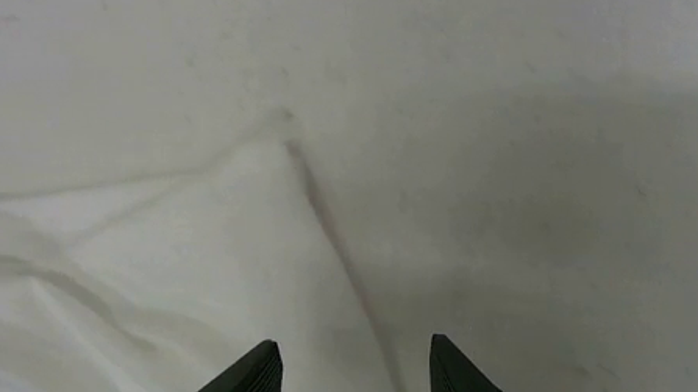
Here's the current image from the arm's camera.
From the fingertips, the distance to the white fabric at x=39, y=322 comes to 18.3 cm.
